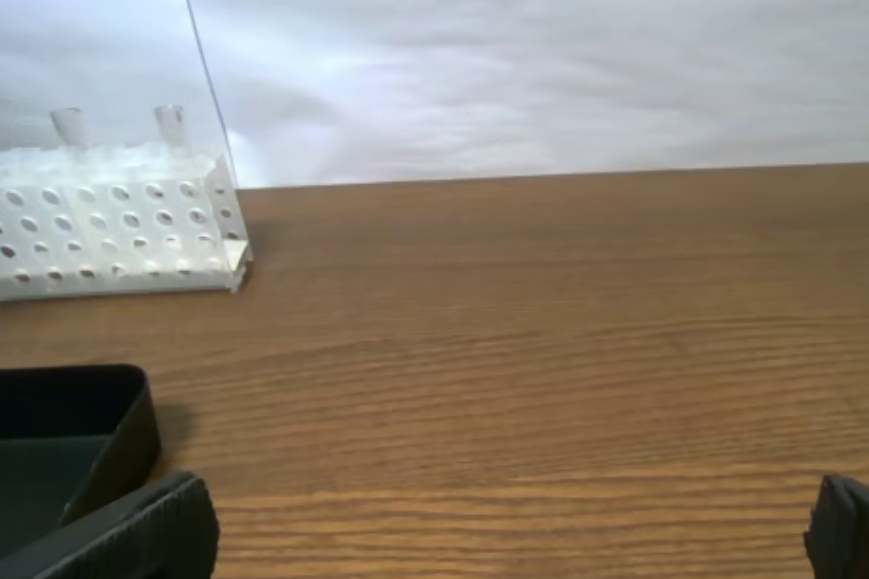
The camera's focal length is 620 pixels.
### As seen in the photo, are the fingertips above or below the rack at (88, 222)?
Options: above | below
below

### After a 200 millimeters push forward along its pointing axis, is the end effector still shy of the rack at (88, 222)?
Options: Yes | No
Yes

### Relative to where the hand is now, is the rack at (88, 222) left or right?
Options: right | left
left

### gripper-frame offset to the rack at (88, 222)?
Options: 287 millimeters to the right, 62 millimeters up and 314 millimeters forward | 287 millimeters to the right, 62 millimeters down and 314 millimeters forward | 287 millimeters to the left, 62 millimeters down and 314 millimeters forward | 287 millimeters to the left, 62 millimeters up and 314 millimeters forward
287 millimeters to the left, 62 millimeters down and 314 millimeters forward

